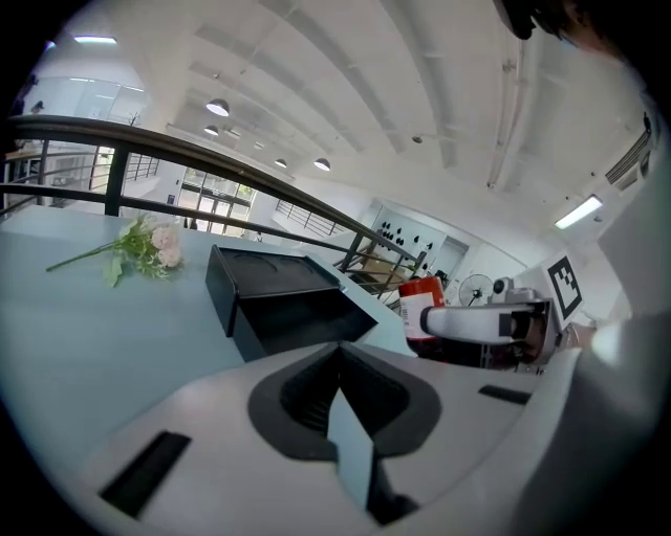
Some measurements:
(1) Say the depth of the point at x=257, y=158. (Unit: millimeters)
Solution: about 4506 millimeters
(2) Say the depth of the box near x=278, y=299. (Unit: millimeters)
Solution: about 234 millimeters
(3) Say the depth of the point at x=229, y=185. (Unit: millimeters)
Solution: about 4349 millimeters
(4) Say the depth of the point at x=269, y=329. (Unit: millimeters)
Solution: about 244 millimeters
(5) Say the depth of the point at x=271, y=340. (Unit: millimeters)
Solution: about 227 millimeters
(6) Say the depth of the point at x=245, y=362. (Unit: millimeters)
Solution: about 169 millimeters
